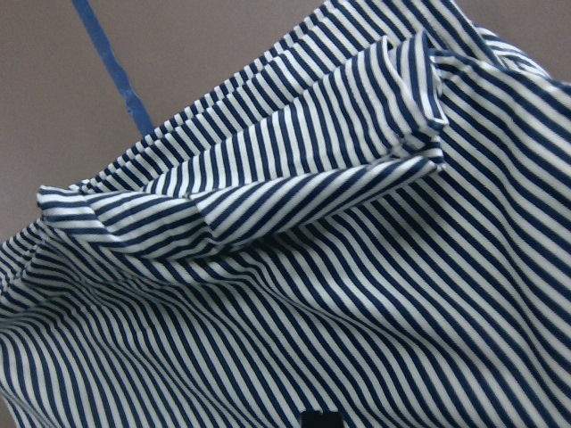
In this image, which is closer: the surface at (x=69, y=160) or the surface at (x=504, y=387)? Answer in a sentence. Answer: The surface at (x=504, y=387) is closest.
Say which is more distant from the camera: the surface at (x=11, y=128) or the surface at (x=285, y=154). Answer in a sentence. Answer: I'd go with the surface at (x=11, y=128).
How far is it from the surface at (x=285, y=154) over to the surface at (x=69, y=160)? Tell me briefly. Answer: About 0.145m.
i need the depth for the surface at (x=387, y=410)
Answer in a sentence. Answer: It's about 0.179m away.
